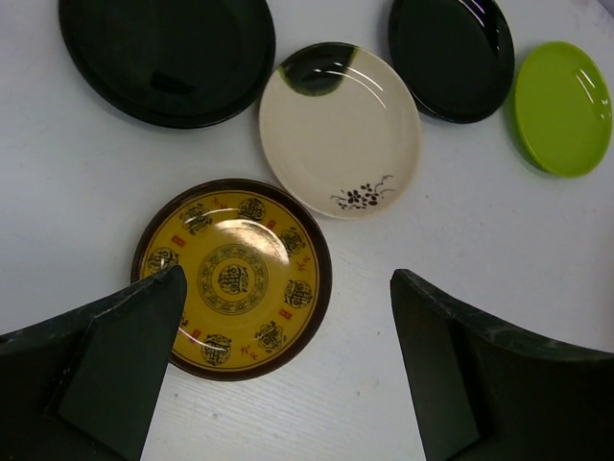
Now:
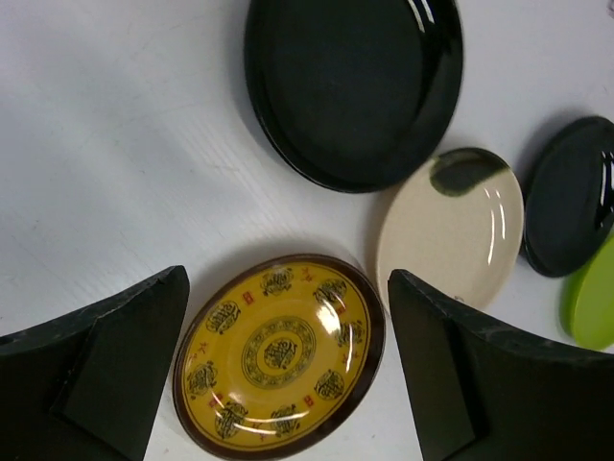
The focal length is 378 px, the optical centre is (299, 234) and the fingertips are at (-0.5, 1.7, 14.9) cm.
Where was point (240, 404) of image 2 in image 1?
[220, 335]
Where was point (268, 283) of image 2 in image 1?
[189, 223]
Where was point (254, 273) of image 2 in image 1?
[168, 215]
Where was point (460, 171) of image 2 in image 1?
[314, 71]
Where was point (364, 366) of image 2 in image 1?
[318, 264]
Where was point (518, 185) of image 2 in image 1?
[379, 58]
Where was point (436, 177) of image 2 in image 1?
[296, 84]
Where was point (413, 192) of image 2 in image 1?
[279, 104]
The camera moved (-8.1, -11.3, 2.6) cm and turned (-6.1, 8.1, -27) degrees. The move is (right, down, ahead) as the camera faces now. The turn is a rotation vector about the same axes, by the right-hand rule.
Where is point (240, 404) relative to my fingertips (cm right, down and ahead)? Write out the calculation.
In image 1: (220, 335)
Lens distortion: small
With the camera's turn undone = (220, 335) rotated by (6.1, -8.1, 27) degrees = (136, 238)
Shift in y = 238 − 404 = -166 px
Pixels from centre = 238 − 234 = 4 px
Depth = (focal length × move down − pixels from centre × move ahead) ÷ shift = (378 × (-11.3) − 4 × 2.6) ÷ (-166) = (-4271.4 − 10.4) ÷ (-166) = -4281.8 ÷ (-166) = 25.8 cm
Right of the camera = (x − centre x) × depth ÷ focal length = (240 − 299) × 25.8 ÷ 378 = -4.0 cm
Down from the camera = (y − centre y) × depth ÷ focal length = (404 − 234) × 25.8 ÷ 378 = 11.6 cm
From the fingertips = (right, down, depth) − fingertips = (-4.0, 11.6, 25.8) − (-0.5, 1.7, 14.9) = (-3.5, 9.9, 10.9) cm
Between the fingers? no
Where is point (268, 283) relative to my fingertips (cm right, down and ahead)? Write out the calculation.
In image 1: (189, 223)
Lens distortion: small
With the camera's turn undone = (189, 223) rotated by (6.1, -8.1, 27) degrees = (156, 117)
Shift in y = 117 − 283 = -166 px
Pixels from centre = 117 − 234 = -117 px
Depth = (focal length × move down − pixels from centre × move ahead) ÷ shift = (378 × (-11.3) − (-117) × 2.6) ÷ (-166) = (-4271.4 − (-304.2)) ÷ (-166) = -3967.2 ÷ (-166) = 23.9 cm
Right of the camera = (x − centre x) × depth ÷ focal length = (268 − 299) × 23.9 ÷ 378 = -2.0 cm
Down from the camera = (y − centre y) × depth ÷ focal length = (283 − 234) × 23.9 ÷ 378 = 3.1 cm
From the fingertips = (right, down, depth) − fingertips = (-2.0, 3.1, 23.9) − (-0.5, 1.7, 14.9) = (-1.5, 1.4, 9.0) cm
Between the fingers? no
